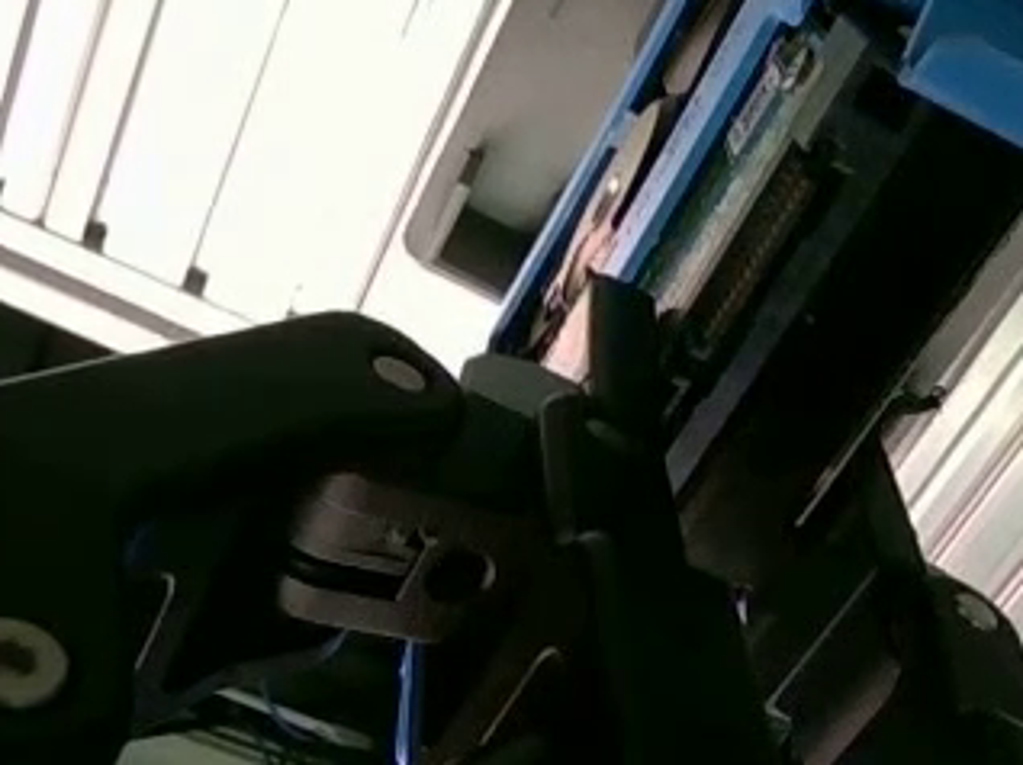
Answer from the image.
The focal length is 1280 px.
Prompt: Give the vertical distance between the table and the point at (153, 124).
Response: It's 0.0 cm up.

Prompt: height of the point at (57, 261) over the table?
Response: Its height is 0.0 cm.

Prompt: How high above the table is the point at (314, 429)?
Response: Its height is 37.2 cm.

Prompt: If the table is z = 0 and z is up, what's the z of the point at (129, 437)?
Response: Its height is 38.1 cm.

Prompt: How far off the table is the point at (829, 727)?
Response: Its height is 36.2 cm.

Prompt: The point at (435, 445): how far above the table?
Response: It's 36.3 cm up.

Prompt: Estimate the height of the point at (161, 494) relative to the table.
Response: Its height is 38.5 cm.

